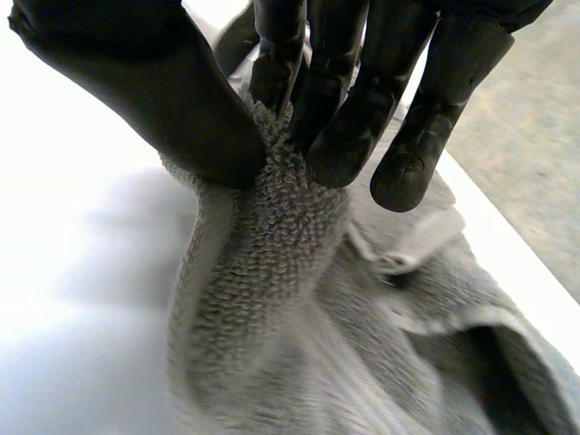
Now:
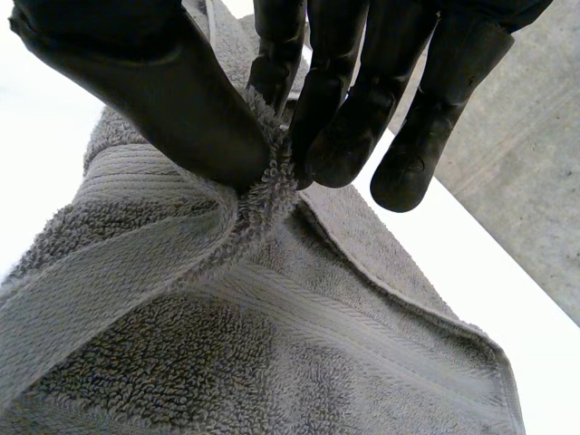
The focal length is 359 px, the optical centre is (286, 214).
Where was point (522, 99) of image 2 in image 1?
out of view
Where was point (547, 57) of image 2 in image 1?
out of view
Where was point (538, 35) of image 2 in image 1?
out of view
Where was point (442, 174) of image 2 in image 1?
[564, 275]
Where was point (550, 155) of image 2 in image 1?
out of view
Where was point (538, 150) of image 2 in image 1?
out of view
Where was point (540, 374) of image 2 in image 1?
out of view
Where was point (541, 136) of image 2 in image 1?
out of view
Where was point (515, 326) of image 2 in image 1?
out of view
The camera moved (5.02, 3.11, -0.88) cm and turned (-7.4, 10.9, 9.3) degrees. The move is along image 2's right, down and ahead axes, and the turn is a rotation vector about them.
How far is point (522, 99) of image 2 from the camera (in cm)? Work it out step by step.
In image 1: out of view, so can't triangulate
Estimated depth: about 60.6 cm
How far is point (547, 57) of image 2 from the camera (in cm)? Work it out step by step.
In image 1: out of view, so can't triangulate
Estimated depth: about 58.3 cm
